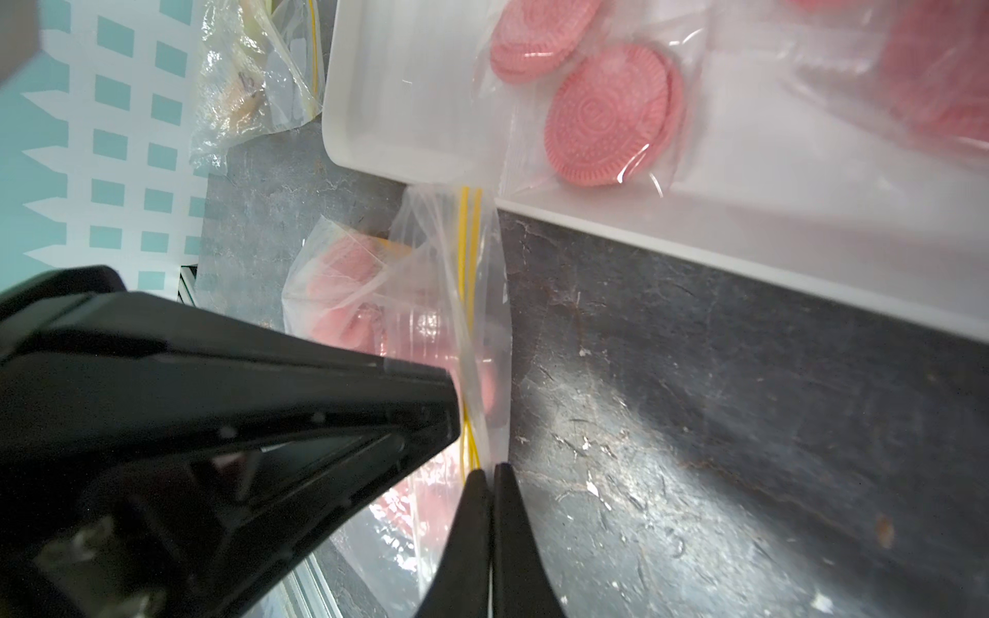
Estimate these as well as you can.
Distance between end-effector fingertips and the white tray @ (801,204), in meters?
Distance is 0.112 meters.
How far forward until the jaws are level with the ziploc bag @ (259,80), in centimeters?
The ziploc bag @ (259,80) is 26.9 centimeters ahead.
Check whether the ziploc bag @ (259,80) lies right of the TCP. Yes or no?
no
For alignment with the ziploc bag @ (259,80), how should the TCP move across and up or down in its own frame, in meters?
You'd move 0.191 meters to the left and 0.111 meters up.
